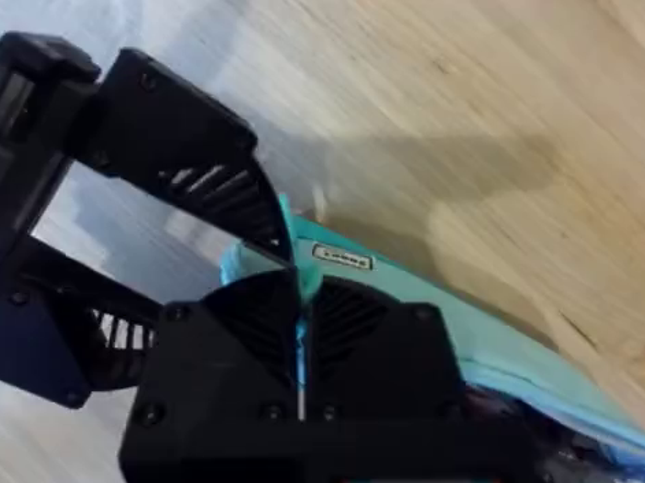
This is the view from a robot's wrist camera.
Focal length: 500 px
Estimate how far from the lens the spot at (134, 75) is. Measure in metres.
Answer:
I'd estimate 0.15m.
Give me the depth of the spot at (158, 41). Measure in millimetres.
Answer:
Maybe 291mm.
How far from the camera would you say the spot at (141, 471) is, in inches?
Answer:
I'd say 5in.
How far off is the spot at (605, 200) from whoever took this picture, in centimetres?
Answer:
The depth is 30cm.
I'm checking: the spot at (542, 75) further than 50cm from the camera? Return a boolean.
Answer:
False
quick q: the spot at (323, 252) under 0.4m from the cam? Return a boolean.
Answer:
True
